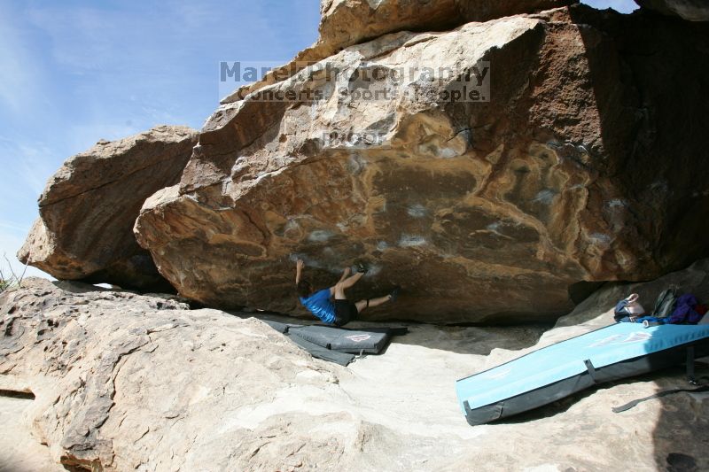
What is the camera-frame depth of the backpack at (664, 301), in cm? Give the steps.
Opposite edges: (671, 285), (660, 318)
Physical size across the line of sight ~ 19.7 cm
Size in the image = sqrt((671 - 660)**2 + (318 - 285)**2) = 35 px
Focal length ~ 530 px
Depth = focal length * physical size / size in the image = 530 * 19.7 / 35 = 298.3 cm
